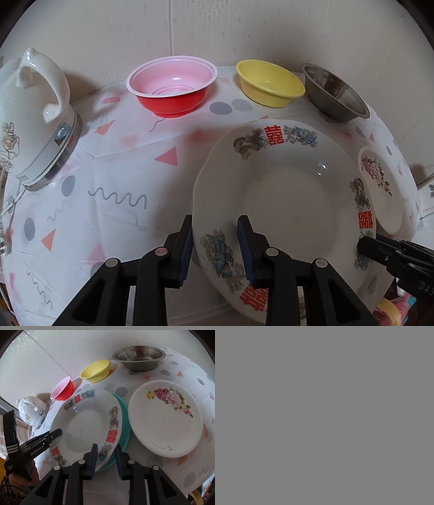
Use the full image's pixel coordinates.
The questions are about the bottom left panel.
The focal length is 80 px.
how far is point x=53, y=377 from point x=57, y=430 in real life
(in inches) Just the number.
12.6
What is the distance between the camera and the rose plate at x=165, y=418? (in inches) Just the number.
5.0
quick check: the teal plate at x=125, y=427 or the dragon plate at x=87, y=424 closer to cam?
teal plate
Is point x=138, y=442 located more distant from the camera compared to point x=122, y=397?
no
